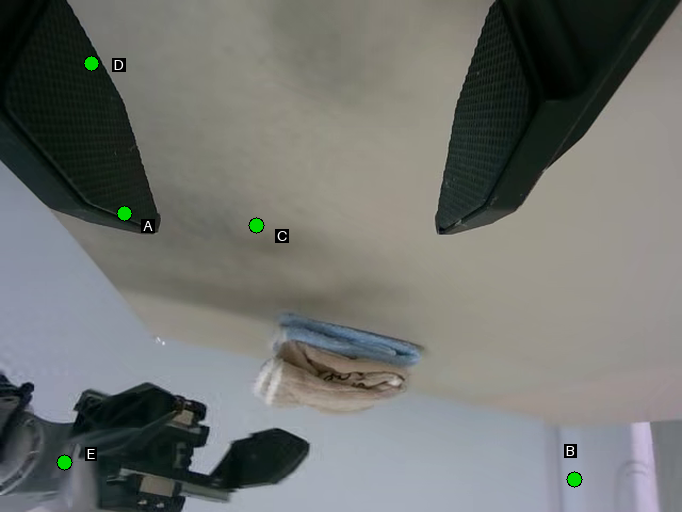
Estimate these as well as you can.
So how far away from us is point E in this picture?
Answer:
Point E sits about 28.3 centimetres away.
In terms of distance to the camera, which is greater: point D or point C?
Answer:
Probably point C.
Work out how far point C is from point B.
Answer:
That's roughly 94.5 centimetres.
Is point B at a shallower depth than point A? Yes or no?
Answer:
No
